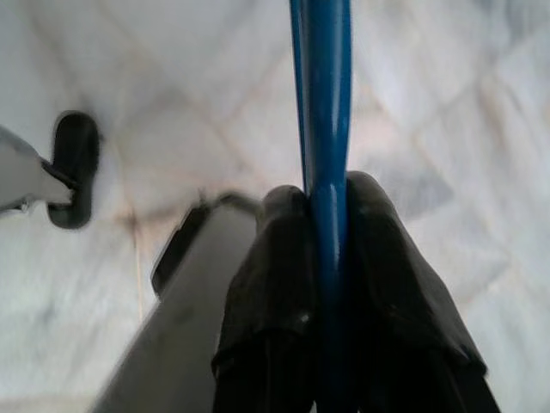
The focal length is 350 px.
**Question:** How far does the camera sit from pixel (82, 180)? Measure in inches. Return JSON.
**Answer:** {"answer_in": 21.8}

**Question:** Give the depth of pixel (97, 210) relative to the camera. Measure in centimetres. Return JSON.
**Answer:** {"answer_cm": 57.9}

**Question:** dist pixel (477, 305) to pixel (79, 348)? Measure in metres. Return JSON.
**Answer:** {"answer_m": 0.744}

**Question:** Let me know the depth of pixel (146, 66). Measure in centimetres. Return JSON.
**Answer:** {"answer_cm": 57.1}

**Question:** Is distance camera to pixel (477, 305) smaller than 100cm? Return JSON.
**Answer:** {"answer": true}

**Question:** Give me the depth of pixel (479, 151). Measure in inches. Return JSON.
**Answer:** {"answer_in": 25.6}

